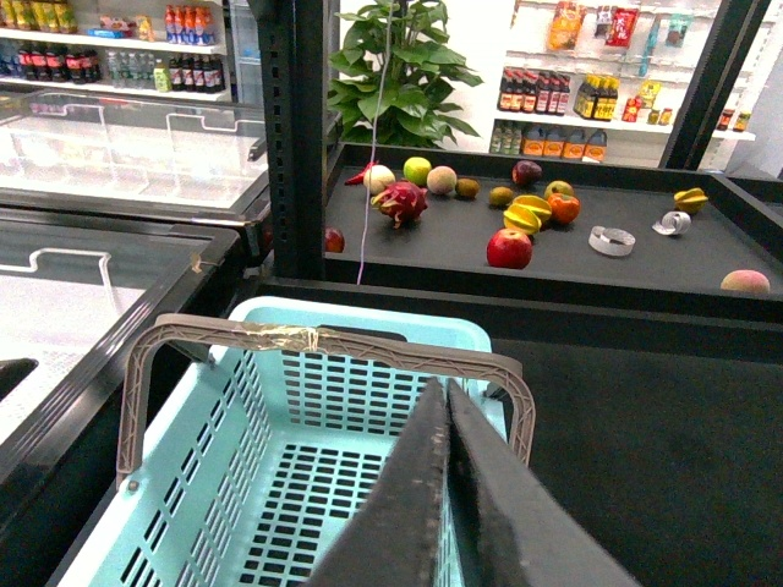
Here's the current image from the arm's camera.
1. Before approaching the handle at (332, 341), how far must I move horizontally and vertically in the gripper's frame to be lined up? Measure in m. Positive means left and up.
[+0.051, -0.127]
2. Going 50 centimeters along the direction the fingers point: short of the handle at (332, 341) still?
no
